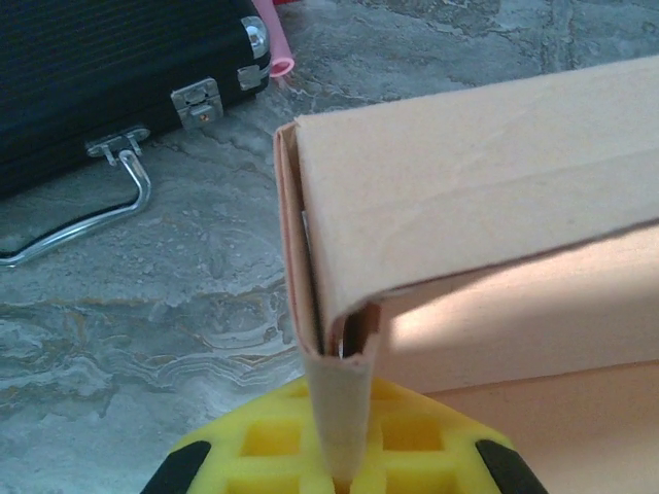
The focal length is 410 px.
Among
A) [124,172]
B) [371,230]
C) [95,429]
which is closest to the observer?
[371,230]

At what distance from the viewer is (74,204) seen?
249mm

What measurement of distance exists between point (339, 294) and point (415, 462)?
26 mm

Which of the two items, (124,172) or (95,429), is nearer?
(95,429)

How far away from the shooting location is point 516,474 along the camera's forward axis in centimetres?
5.4

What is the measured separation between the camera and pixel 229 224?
10.26 inches

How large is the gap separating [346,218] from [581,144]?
0.047 meters

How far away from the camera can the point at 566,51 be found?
1.082ft

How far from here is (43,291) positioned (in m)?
0.237

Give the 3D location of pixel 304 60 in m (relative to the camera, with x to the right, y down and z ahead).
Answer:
(-0.022, -0.137, 0.294)

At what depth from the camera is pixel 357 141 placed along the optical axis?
78 mm

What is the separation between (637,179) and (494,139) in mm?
24

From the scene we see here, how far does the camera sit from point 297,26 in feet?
0.981

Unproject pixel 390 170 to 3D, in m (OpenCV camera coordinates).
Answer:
(0.010, -0.014, 0.072)

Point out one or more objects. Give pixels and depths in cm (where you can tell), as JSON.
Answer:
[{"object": "pink tube", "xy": [277, 45]}, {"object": "paper box", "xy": [474, 175], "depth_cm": 6.9}]

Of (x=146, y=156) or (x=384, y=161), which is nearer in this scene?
(x=384, y=161)

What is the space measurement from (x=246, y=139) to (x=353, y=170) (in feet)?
0.723

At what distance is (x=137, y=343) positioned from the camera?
0.781 feet
